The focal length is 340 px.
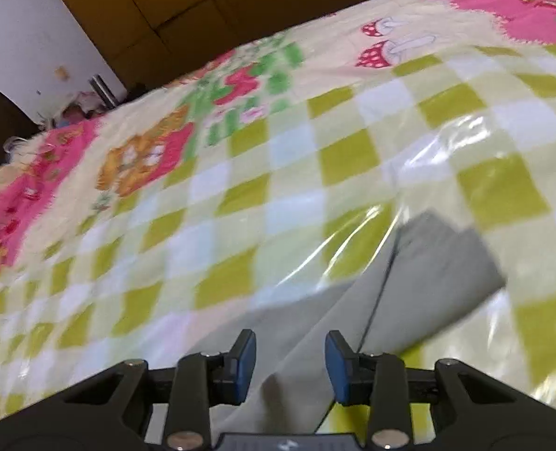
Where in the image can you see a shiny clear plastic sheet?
[456,148]

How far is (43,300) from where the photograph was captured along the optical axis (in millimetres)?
457

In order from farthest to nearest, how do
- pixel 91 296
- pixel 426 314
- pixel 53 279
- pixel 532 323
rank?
1. pixel 53 279
2. pixel 91 296
3. pixel 426 314
4. pixel 532 323

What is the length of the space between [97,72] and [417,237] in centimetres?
240.0

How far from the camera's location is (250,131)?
446 mm

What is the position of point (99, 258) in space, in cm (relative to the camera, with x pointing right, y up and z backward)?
(-25.1, -4.1, -44.5)

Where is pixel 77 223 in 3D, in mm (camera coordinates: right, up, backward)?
(-409, 12, -631)

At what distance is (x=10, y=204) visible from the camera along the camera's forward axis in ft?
2.704

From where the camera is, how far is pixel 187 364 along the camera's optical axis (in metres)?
0.090

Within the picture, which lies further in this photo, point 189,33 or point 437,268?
point 189,33

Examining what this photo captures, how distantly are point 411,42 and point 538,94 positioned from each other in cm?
25.9

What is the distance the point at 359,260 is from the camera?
23.5cm

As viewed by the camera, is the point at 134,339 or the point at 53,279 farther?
the point at 53,279

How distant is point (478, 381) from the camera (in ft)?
0.229

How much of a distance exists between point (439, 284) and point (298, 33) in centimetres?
75.8

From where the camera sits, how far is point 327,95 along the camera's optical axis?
41.8cm

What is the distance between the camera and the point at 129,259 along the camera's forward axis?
395 mm

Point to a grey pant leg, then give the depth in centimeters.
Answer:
[433, 279], 19.8 centimeters

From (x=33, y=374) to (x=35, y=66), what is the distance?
6.238 feet
